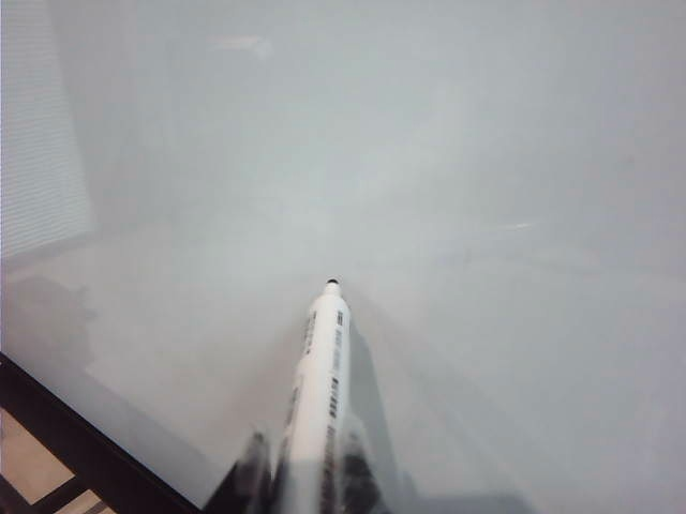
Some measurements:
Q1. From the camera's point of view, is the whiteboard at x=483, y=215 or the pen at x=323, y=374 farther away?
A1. the whiteboard

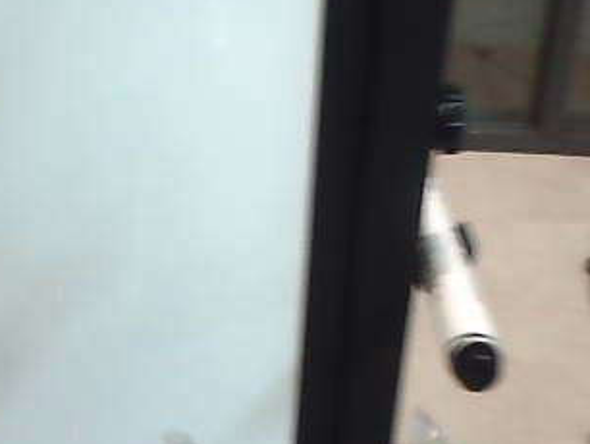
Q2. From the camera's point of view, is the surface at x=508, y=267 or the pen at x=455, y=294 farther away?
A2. the surface at x=508, y=267

